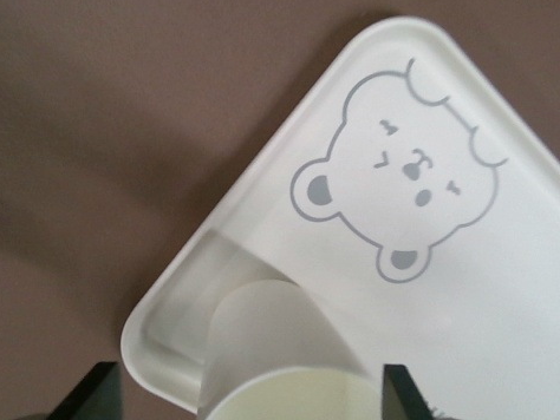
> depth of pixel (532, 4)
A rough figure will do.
22 cm.
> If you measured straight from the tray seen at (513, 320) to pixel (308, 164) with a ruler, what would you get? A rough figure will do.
16 cm.
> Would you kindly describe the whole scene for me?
A white tray with rounded corners lies on a plain brown surface, and a grey line drawing of a bear's face decorates it. A pale cup is at the bottom of the view, near the tray's corner, between two dark gripper fingers.
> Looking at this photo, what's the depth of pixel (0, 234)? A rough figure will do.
20 cm.
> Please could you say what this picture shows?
The picture shows a gripper's view of a pale cup at the corner of a white tray with a cartoon bear face, on a brown surface.
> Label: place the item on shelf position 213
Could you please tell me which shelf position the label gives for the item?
Shelf position 213.
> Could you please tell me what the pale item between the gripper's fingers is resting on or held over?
It is on or just over the corner of a white tray.
